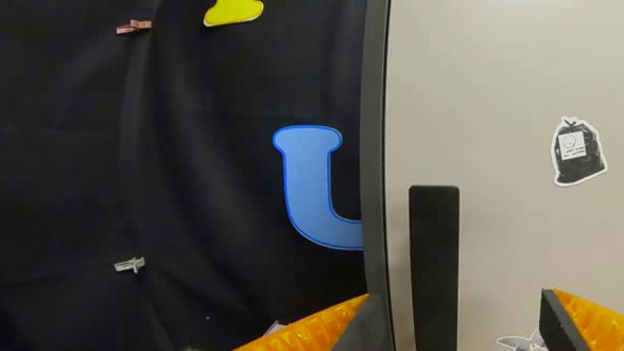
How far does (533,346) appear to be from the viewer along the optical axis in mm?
206

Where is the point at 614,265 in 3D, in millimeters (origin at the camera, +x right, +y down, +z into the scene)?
(205, 84, 171)

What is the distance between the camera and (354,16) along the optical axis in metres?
0.656

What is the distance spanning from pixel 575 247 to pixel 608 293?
6.0 cm

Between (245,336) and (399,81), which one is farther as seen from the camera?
(245,336)

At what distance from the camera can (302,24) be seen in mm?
691

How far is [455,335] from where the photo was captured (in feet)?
0.734

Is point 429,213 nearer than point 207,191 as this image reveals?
Yes

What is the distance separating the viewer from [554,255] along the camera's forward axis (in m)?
0.188

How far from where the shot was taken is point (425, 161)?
21.0 cm

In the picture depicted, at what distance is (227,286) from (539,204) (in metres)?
0.830

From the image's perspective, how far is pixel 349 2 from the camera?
654mm

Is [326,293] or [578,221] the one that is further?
[326,293]

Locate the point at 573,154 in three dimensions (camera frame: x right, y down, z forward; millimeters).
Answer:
(162, -14, 173)

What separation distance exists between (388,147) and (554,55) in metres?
0.130

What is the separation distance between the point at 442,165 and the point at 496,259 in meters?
0.083

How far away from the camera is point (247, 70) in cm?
74.5
